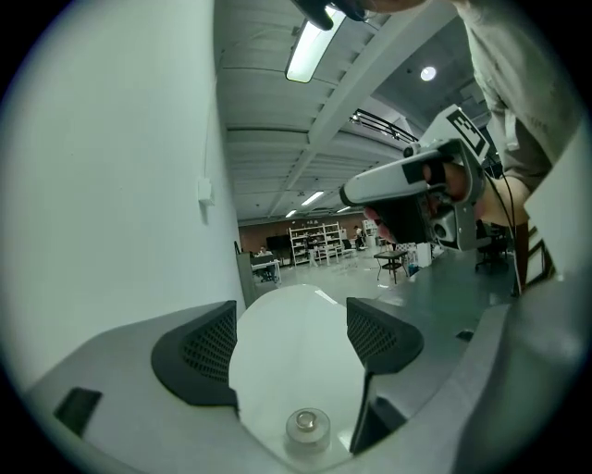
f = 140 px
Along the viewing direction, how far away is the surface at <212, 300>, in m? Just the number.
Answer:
0.417
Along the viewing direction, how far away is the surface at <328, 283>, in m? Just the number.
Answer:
3.558
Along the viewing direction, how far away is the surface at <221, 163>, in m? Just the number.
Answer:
0.973
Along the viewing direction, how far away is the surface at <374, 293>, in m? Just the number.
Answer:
2.552
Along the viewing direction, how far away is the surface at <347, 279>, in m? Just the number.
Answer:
3.609
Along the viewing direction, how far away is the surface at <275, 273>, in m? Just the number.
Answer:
4.568
